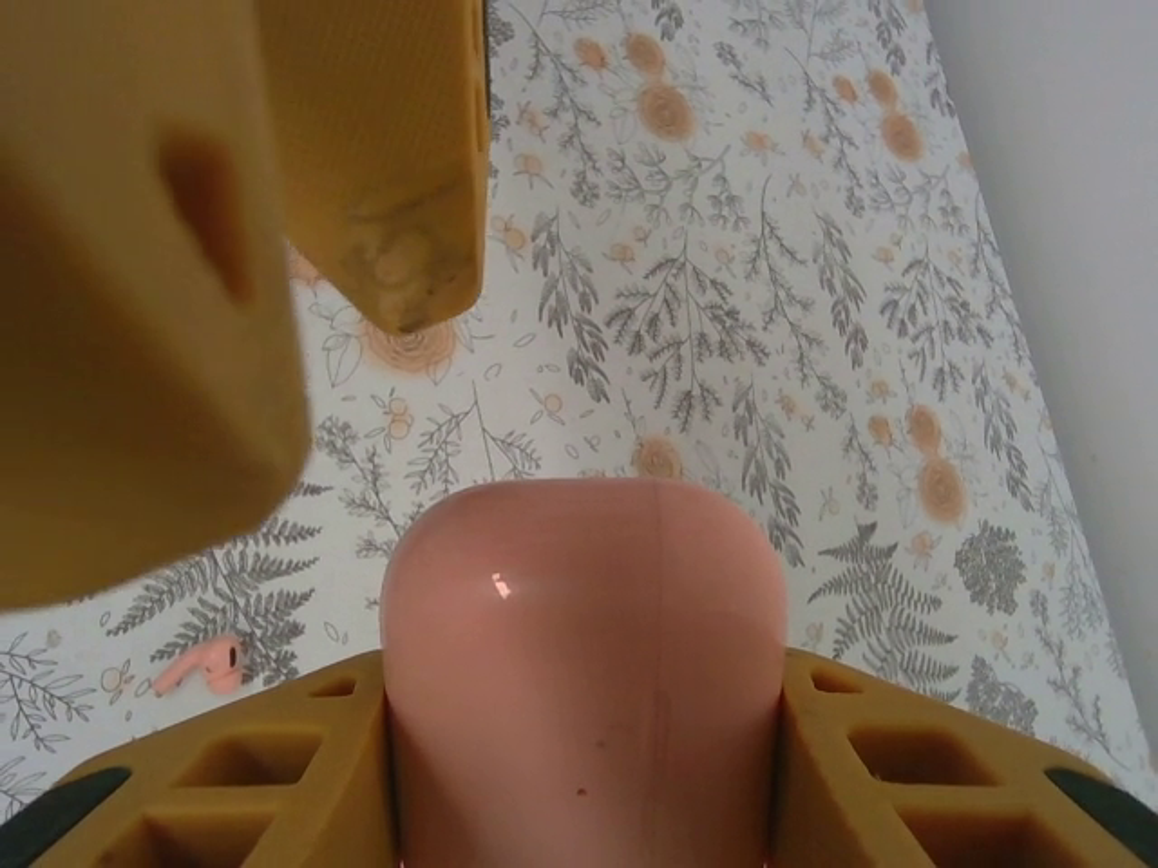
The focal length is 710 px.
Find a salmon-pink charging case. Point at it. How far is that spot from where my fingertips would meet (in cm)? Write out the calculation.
Where the fingertips would meet: pixel (585, 692), depth ≈ 9.4 cm
Salmon-pink charging case: pixel (585, 628), depth ≈ 7.1 cm
Ahead = object depth − fingertip depth = 7.1 − 9.4 = -2.3 cm
Right of the fingertips ≈ 0.0 cm
Down from the fingertips ≈ -1.5 cm
Straight-line distance = √(ahead² + right² + down²) = √((-2.3)² + 0.0² + (-1.5)²) = 2.7 cm
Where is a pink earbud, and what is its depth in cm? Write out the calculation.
Position in the image: (219, 655)
Opposite edges: (168, 666), (239, 664)
Span in the image = √((239 − 168)² + (666 − 664)²) = 71 px
Real span ≈ 2.5 cm
Depth = focal length × real span / span in the image = 710 × 2.5 / 71 = 25.0 cm
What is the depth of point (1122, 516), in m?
0.509
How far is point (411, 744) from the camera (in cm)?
7.6
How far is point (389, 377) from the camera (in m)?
0.329
